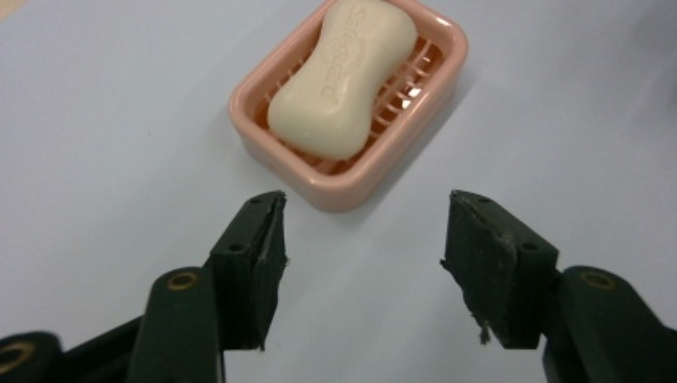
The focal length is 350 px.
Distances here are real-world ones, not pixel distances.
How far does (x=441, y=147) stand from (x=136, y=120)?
0.188 m

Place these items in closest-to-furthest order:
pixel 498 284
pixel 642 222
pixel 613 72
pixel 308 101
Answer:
pixel 498 284 < pixel 308 101 < pixel 642 222 < pixel 613 72

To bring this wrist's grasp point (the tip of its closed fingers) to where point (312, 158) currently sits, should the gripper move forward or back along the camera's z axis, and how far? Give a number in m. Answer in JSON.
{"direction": "forward", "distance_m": 0.069}

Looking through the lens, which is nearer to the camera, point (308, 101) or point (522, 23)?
point (308, 101)

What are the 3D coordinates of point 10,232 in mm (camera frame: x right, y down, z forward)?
(-185, 23, 194)

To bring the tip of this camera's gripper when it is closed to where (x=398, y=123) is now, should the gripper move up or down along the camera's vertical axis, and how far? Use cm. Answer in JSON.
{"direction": "up", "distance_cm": 4.1}

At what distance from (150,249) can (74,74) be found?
138mm

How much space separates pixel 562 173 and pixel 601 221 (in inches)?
1.25

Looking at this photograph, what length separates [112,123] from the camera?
0.706 ft

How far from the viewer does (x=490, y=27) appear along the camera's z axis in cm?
23.2

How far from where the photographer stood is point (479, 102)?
0.699 ft

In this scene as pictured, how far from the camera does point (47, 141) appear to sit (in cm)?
21.3

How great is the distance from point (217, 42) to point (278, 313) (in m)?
0.181

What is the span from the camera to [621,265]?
179 mm

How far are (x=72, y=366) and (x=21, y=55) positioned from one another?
274 millimetres

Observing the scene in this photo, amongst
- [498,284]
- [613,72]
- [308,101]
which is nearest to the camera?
[498,284]

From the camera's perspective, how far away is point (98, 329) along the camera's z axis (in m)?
0.176

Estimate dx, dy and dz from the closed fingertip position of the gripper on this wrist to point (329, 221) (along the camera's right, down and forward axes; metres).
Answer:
(-0.015, 0.009, 0.078)

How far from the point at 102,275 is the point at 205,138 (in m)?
0.093

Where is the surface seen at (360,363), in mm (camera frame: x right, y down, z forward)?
(10, 83, 168)

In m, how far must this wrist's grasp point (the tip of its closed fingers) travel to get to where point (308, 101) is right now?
0.076

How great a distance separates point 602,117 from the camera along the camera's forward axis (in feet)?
0.680

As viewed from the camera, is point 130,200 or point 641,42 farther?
point 641,42

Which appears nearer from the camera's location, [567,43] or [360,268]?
[360,268]

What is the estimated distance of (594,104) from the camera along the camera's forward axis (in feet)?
0.690

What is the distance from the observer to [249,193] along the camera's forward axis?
198mm

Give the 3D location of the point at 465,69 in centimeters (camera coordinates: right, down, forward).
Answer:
(8.1, -7.9, 22.1)
